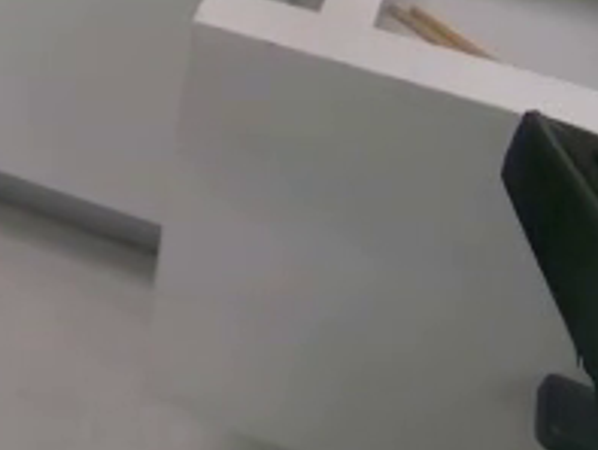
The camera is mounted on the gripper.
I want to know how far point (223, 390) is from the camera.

40.6 cm.

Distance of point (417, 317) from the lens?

34.3 cm.

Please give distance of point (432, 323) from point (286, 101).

9.7 cm.

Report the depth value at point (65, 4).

62.1 cm.

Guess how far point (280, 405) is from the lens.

40.3 cm.

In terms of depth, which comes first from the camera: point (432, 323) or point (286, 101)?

Point (286, 101).

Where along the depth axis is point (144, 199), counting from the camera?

74.3 cm.

